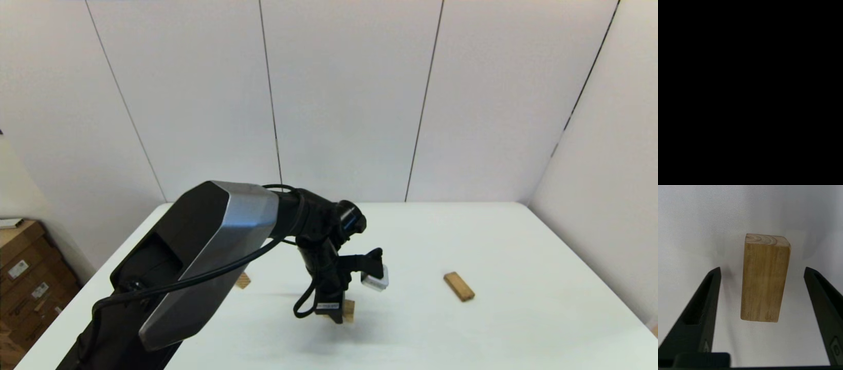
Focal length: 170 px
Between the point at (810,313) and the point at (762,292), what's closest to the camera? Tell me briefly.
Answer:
The closer one is the point at (762,292).
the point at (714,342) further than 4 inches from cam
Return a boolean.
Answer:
true
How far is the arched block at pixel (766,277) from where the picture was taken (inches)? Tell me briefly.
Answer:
Depth: 4.3 inches.
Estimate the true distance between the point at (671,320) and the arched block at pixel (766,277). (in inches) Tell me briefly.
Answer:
4.6 inches
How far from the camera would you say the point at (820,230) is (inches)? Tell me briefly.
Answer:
I'd say 4.8 inches.
